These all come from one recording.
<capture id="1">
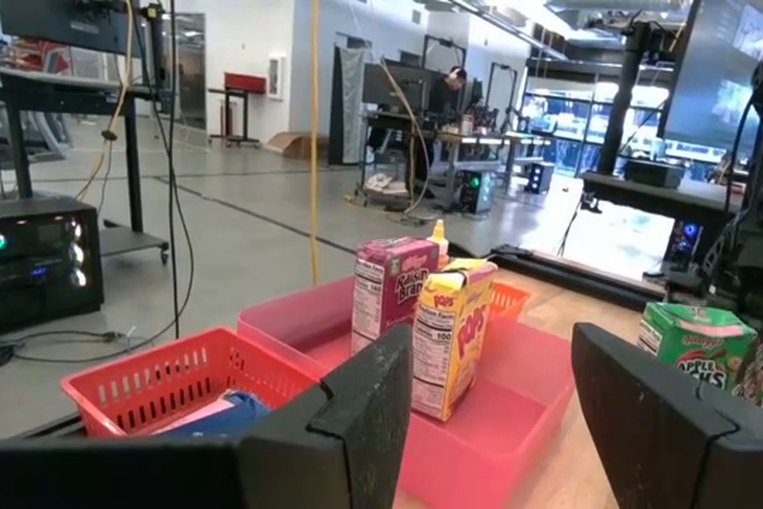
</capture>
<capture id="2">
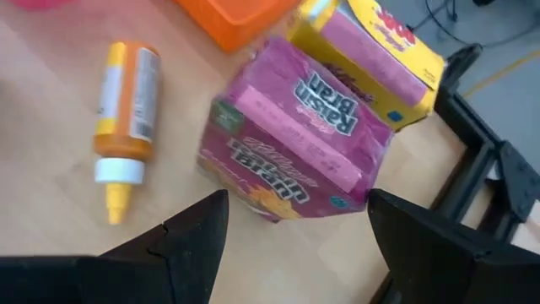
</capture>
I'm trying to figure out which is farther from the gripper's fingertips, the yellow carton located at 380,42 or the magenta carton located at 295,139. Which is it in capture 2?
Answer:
yellow carton
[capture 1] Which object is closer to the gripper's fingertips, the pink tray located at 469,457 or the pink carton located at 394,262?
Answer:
pink tray
